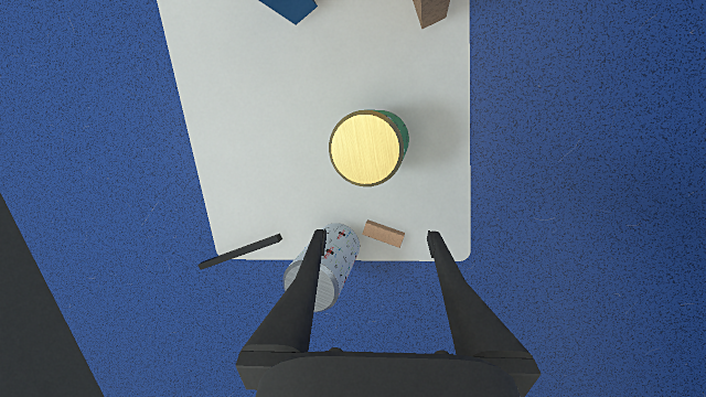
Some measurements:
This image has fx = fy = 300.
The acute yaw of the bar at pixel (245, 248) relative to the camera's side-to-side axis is 24°.
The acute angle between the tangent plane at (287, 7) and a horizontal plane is 90°.
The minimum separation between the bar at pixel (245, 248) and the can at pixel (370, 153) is 17.2 centimeters.
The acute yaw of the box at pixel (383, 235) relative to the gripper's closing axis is 16°.
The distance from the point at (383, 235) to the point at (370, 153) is 15.7 centimeters.
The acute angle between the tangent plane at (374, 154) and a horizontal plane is 0°.
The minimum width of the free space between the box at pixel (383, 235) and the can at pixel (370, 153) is 7.4 centimeters.
